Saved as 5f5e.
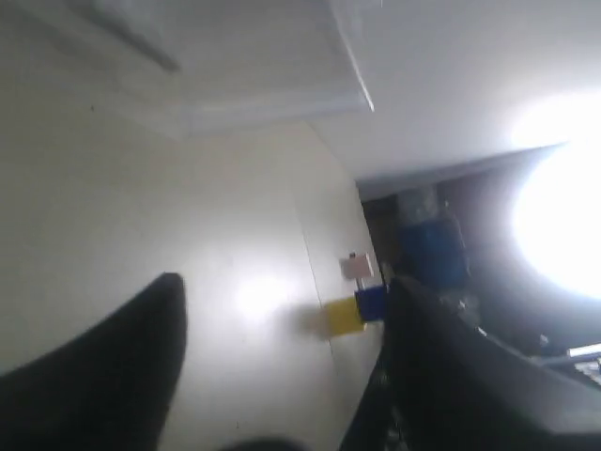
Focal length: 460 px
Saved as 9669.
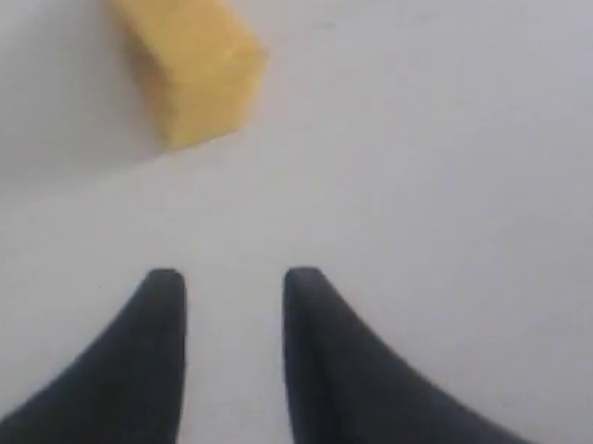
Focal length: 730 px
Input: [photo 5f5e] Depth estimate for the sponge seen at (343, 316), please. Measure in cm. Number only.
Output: 84.0
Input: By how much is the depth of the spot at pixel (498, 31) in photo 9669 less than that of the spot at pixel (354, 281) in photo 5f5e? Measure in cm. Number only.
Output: 76.2
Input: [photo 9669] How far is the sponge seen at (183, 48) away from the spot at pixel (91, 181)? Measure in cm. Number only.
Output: 6.3
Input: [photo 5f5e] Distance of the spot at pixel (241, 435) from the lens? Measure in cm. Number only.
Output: 40.6
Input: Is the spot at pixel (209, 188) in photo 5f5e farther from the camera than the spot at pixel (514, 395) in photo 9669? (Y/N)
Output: Y
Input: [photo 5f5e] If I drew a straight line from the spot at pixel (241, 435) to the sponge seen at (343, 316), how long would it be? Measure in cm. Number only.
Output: 45.4
